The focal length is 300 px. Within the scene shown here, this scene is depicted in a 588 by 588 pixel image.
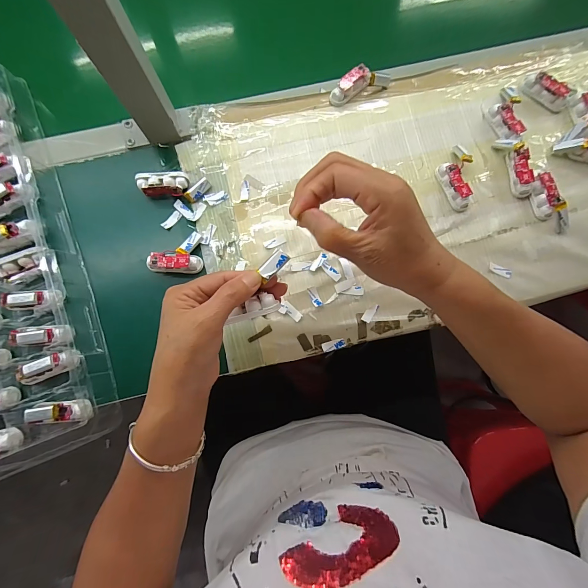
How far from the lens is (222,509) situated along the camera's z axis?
38.5 centimetres

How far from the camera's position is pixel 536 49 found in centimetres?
41.5

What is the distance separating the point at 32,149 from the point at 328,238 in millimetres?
402

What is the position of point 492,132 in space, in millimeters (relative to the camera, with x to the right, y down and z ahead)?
(257, -209, 390)

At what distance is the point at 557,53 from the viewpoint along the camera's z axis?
0.411m

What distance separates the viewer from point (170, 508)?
260mm

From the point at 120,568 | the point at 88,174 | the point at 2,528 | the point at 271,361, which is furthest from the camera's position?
the point at 2,528

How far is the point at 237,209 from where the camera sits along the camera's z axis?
1.216 feet

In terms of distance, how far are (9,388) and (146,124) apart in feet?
1.076

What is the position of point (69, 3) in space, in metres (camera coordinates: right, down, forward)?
(-0.172, -0.223, 0.231)

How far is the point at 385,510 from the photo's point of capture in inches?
10.26

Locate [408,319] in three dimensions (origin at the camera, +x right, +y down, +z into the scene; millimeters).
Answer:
(131, 29, 346)

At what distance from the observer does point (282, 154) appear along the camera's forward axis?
38.3cm

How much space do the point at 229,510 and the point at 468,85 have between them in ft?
2.073

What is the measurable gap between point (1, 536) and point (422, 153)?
5.716 ft

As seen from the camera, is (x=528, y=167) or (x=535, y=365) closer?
(x=535, y=365)

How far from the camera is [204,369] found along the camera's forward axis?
239 millimetres

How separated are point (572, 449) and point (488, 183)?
0.973 feet

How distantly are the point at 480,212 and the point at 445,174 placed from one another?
65mm

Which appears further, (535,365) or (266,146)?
(266,146)

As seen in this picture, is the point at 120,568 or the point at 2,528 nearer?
the point at 120,568

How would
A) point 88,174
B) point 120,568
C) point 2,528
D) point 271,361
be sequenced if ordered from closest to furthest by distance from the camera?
point 120,568, point 271,361, point 88,174, point 2,528

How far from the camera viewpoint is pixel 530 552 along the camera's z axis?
0.206 m
